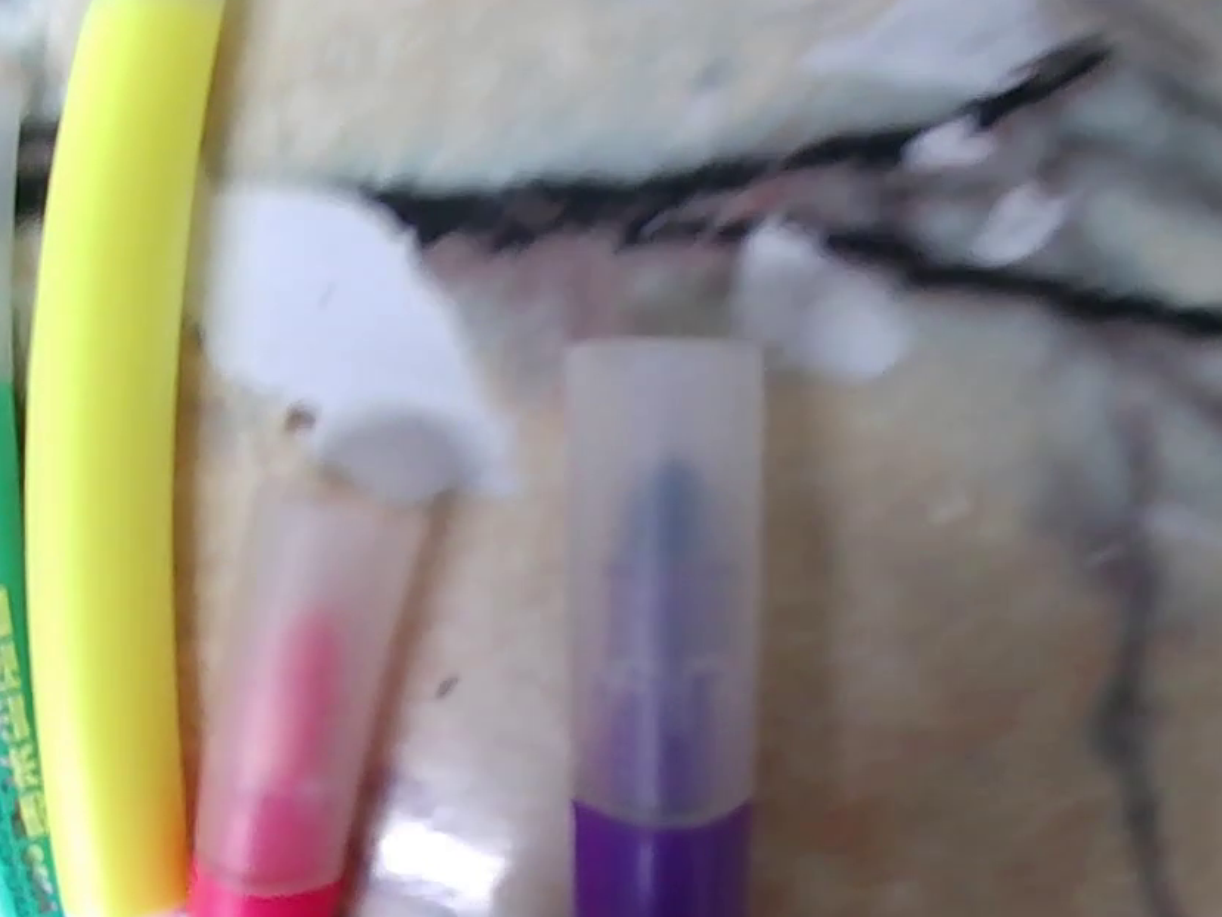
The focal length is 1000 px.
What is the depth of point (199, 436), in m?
0.090
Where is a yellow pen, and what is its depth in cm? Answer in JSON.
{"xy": [106, 330], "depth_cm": 7.8}
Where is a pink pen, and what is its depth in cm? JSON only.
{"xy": [329, 566], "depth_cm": 8.3}
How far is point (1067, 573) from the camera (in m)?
0.081
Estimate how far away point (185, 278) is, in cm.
8.5
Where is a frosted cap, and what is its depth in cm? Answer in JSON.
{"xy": [664, 414], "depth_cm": 7.1}
